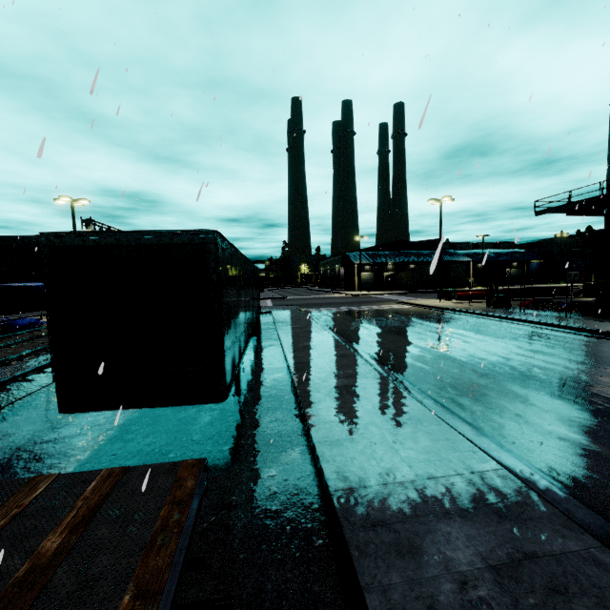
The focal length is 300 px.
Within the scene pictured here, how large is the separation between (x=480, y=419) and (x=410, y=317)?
16118 mm

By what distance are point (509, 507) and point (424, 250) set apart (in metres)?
67.6

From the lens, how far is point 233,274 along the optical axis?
699cm

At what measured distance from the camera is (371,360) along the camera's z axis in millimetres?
9938

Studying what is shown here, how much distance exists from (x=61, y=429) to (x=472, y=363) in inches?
459

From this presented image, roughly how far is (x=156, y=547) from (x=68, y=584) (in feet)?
1.41

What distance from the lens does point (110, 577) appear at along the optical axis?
168 centimetres

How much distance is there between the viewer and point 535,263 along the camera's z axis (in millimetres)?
74250

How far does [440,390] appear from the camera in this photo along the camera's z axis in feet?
26.2

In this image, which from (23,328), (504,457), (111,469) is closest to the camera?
(111,469)

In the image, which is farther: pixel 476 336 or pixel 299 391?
pixel 476 336

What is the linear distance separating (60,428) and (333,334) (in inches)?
419

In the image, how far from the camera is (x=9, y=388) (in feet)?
27.4

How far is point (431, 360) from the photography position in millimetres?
10750

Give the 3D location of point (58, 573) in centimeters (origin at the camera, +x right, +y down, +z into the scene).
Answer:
(-138, 150, 171)

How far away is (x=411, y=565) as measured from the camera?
9.51 ft

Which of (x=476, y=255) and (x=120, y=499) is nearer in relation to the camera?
(x=120, y=499)

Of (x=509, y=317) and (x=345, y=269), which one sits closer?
(x=509, y=317)

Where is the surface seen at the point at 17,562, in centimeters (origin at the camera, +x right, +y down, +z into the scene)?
(-168, 151, 178)

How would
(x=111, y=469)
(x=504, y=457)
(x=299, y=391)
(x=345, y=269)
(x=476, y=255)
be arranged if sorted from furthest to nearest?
(x=476, y=255) > (x=345, y=269) > (x=299, y=391) > (x=504, y=457) > (x=111, y=469)

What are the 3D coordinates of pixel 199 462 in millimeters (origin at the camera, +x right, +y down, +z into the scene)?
(-929, 1391, 2689)

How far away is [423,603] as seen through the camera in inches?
101

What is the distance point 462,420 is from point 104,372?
663 cm
